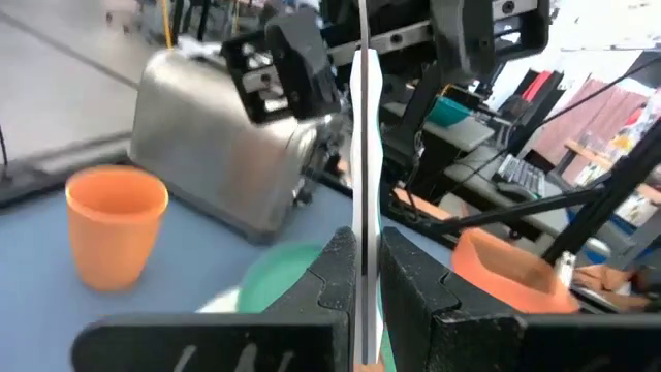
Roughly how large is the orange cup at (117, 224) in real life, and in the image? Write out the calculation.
Actual size ≈ 12.1 cm
Opposite edges: (117, 166), (117, 290)
Size in pixels = 290 - 166 = 124 px
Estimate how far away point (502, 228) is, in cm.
85.3
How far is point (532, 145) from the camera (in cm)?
435.2
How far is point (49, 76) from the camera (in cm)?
243.4
